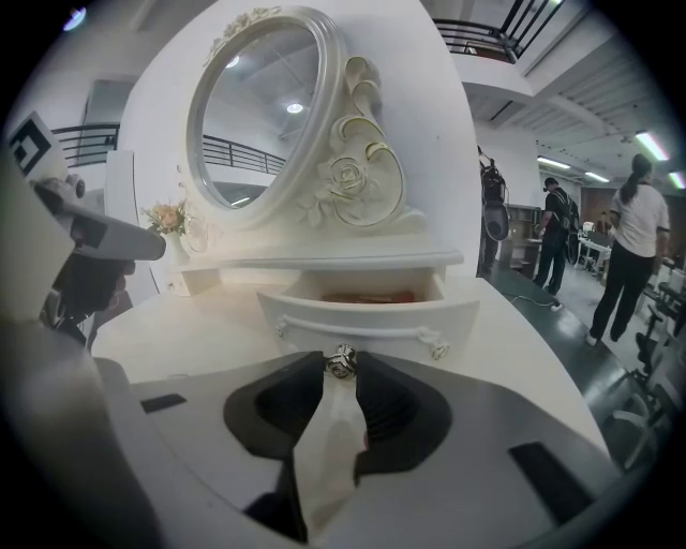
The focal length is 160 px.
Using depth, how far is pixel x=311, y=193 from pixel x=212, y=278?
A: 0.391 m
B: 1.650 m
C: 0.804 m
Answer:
A
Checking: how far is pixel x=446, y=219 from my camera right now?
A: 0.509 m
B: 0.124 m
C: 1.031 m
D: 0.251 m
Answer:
D
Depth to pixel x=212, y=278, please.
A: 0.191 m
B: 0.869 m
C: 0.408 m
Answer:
C
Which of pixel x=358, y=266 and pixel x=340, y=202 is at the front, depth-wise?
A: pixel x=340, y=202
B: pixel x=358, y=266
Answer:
B
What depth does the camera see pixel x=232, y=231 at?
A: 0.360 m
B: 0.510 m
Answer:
A
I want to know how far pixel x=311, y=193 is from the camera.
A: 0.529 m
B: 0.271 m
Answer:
B
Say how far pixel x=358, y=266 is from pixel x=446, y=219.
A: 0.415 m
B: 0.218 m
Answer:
B
